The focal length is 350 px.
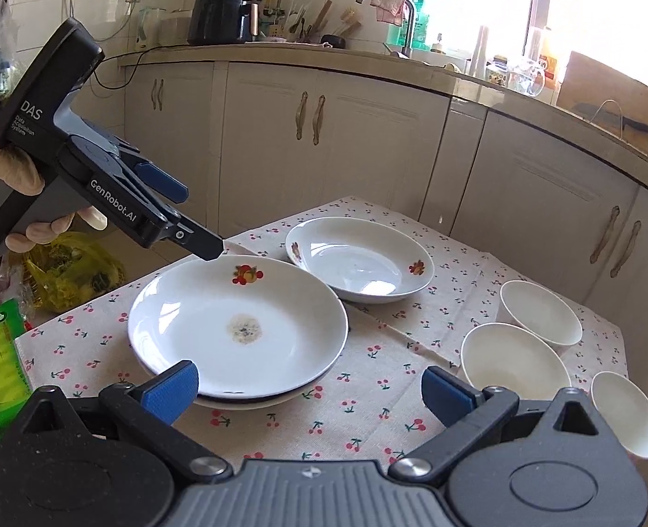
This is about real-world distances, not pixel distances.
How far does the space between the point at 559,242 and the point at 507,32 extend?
2.517ft

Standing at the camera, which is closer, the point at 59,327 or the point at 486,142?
the point at 59,327

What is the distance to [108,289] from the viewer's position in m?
1.02

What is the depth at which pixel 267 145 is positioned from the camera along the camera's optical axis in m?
1.04

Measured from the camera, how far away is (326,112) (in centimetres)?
87.9

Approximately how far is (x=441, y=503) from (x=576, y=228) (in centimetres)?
78.6

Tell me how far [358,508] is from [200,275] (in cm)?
31.3

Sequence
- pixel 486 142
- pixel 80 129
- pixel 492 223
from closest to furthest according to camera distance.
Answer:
pixel 80 129, pixel 486 142, pixel 492 223

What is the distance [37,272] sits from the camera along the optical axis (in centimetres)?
85.8

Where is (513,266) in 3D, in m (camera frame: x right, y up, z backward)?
(0.444, 0.000, -0.730)

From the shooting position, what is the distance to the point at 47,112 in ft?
0.44

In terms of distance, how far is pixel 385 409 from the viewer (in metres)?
0.26

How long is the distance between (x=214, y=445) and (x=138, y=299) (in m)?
0.14

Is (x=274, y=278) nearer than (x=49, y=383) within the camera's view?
No

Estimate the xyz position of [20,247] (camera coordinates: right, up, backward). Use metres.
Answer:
(-0.217, 0.016, -0.178)

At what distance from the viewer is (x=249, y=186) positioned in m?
1.15

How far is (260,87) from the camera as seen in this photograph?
969 millimetres

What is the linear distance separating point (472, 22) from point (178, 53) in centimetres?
111.8

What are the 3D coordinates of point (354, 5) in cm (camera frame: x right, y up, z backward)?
(13.4, 105.4, -112.5)

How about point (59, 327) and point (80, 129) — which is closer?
point (80, 129)

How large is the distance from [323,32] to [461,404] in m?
1.54

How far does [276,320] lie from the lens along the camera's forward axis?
314 mm

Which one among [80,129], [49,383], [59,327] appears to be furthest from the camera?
[59,327]
